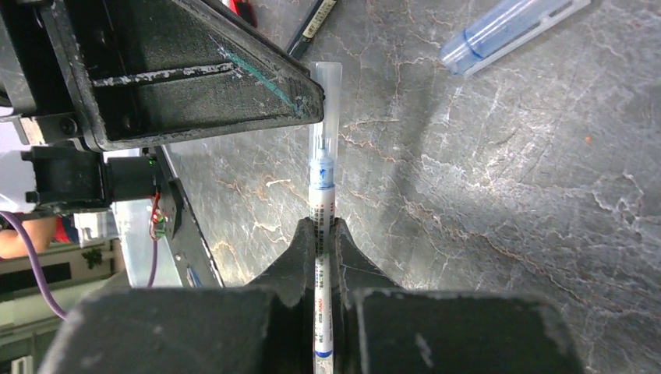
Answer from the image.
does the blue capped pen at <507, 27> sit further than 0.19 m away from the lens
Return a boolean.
false
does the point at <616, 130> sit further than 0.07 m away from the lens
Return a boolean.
true
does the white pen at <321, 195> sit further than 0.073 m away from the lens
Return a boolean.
true
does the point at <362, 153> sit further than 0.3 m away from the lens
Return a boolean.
false
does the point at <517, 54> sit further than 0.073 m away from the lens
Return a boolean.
true
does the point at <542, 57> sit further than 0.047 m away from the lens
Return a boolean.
true
